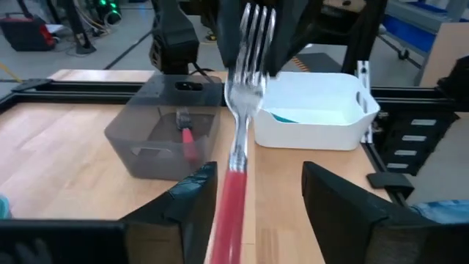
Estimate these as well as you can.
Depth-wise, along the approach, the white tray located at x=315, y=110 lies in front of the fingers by 0.378m.
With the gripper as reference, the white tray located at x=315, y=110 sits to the right.
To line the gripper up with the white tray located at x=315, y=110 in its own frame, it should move 0.151m to the right and 0.065m down.
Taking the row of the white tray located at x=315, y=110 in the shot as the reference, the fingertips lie below it.
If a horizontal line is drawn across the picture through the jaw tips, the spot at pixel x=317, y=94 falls above it.
